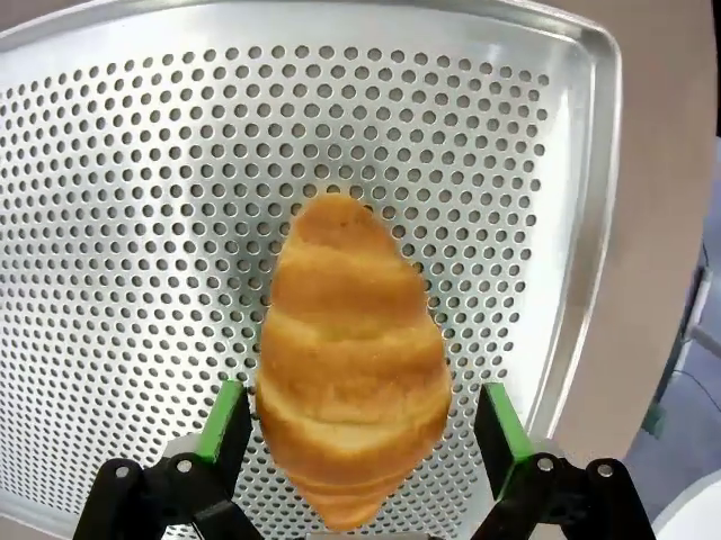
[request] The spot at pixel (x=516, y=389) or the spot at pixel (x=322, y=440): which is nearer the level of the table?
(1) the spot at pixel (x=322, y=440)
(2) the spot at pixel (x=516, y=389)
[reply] 2
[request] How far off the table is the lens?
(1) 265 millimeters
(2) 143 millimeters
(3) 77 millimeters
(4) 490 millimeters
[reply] 2
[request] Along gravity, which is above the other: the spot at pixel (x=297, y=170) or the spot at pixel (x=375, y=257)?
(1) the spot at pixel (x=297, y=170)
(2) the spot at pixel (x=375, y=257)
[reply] 2
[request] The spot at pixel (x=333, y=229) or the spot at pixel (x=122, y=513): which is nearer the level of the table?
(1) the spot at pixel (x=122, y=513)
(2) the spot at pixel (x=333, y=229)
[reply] 2
